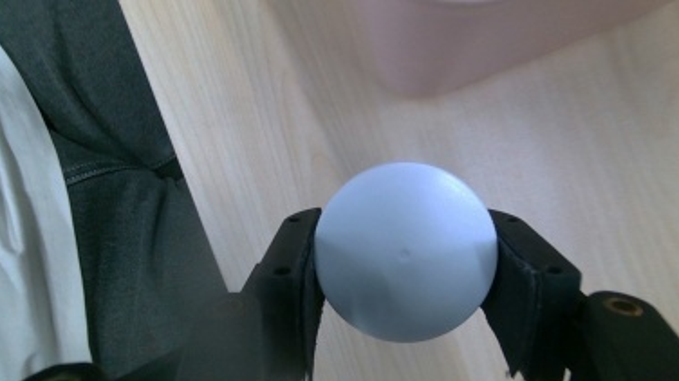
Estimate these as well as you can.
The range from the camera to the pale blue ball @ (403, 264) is 8.3 centimetres.
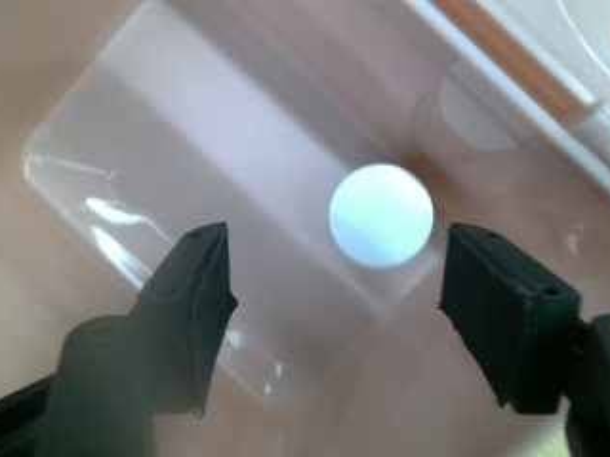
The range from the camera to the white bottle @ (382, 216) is 16.0 centimetres.
